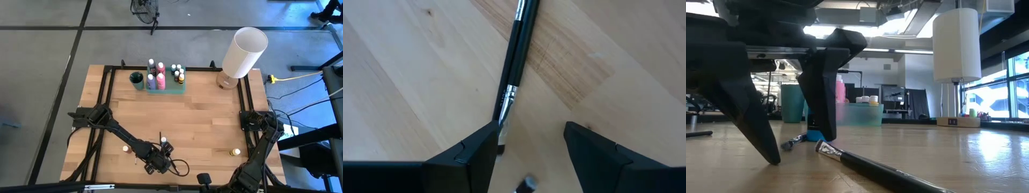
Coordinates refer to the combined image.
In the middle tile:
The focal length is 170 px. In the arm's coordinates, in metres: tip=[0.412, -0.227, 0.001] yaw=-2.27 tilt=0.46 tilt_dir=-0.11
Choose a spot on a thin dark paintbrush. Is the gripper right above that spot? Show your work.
Thin dark paintbrush: at (517, 48)
Where the gripper would land: (532, 127)
Error right in the picture ≈ -0.008 m
Error up in the picture ≈ 0.050 m
Picture right, in the arm's axes = (cos(yaw), sin(yaw)) = (cos(-2.27), sin(-2.27)) = (-0.644, -0.765)
Picture up, in the arm's axes = (-sin(yaw), cos(yaw)) = (0.765, -0.644)
Move = error right × picture right + error up × picture up = -0.008 × (-0.644, -0.765) + 0.050 × (0.765, -0.644) = (0.043, -0.026) m
Goal = tip + move = (0.412, -0.227) + (0.043, -0.026) = (0.455, -0.253) m
Distance to move = √(0.043² + (-0.026)²) = 0.050 m
Lined up (within 0.02 m)? 0.050 ≥ 0.02, so no
